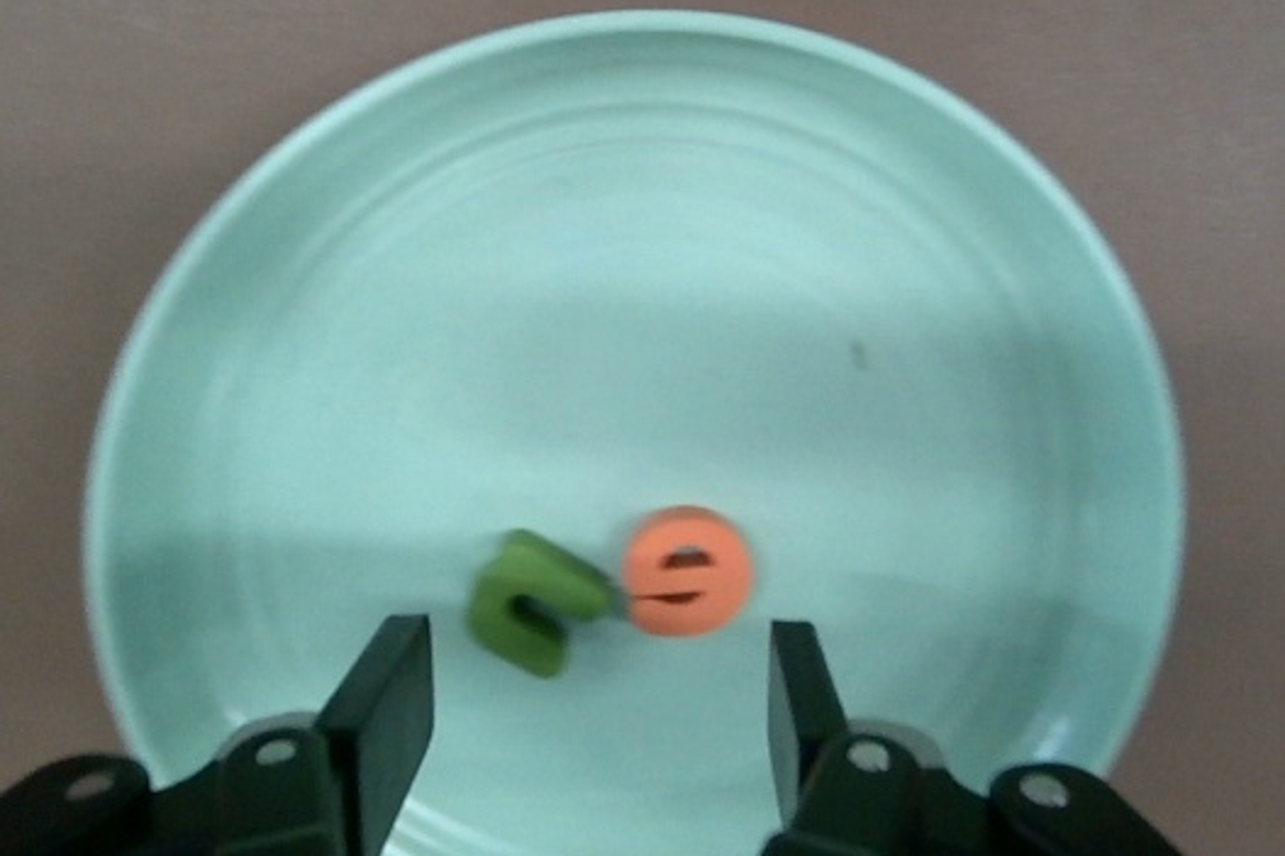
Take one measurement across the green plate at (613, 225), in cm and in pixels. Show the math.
Real span ≈ 19.4 cm
Edges: (91, 459), (1181, 459)
Span in the image = 1181 - 91 = 1090 px
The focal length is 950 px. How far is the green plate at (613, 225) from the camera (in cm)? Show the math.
Depth = focal length × real span / span in the image = 950 × 19.4 / 1090 = 16.9 cm
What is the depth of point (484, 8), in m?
0.176
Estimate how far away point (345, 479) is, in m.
0.183
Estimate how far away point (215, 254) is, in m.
0.154
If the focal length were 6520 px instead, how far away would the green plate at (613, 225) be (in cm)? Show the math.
Depth = focal length × real span / span in the image = 6520 × 19.4 / 1090 = 116.0 cm
